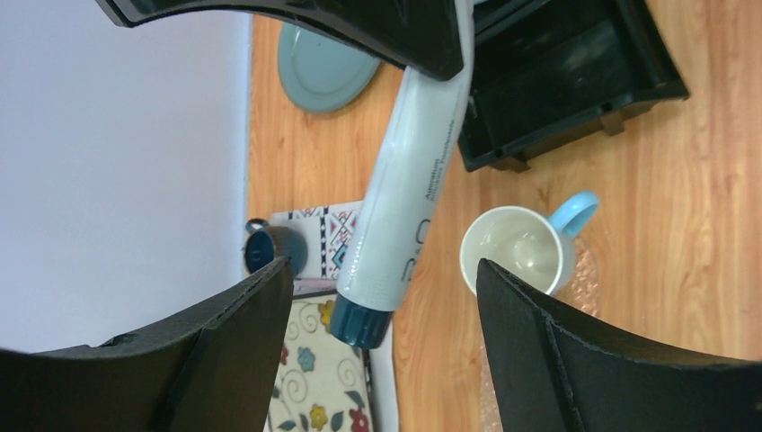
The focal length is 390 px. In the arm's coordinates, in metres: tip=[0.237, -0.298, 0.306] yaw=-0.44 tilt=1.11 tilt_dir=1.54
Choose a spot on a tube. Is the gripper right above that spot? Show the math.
Tube: at (382, 256)
Spot straight below the gripper: (400, 264)
Offset right in the image ≈ -0.006 m
Offset up in the image ≈ 0.003 m
Image right, in the arm's axes = (cos(yaw), sin(yaw)) = (cos(-0.44), sin(-0.44)) = (0.905, -0.426)
Image up, in the arm's axes = (-sin(yaw), cos(yaw)) = (0.426, 0.905)
Move = offset right × image right + offset up × image up = -0.006 × (0.905, -0.426) + 0.003 × (0.426, 0.905) = (-0.004, 0.005) m
New position = tip + move = (0.237, -0.298) + (-0.004, 0.005) = (0.233, -0.293) m
Distance to move = √((-0.004)² + 0.005²) = 0.006 m
Lined up (within 0.02 m)? 0.006 < 0.02, so yes
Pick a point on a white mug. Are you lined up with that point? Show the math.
White mug: at (525, 240)
Spot straight below the gripper: (400, 264)
Offset right in the image ≈ -0.032 m, after correcting for the viewing angle (in raw pixels, the point is right of the landing spot)
Offset up in the image ≈ 0.015 m
Image right, in the arm's axes = (cos(yaw), sin(yaw)) = (cos(-0.44), sin(-0.44)) = (0.905, -0.426)
Image up, in the arm's axes = (-sin(yaw), cos(yaw)) = (0.426, 0.905)
Move = offset right × image right + offset up × image up = -0.032 × (0.905, -0.426) + 0.015 × (0.426, 0.905) = (-0.023, 0.027) m
New position = tip + move = (0.237, -0.298) + (-0.023, 0.027) = (0.214, -0.271) m
Distance to move = √((-0.023)² + 0.027²) = 0.035 m
Lined up (within 0.02 m)? 0.035 ≥ 0.02, so no
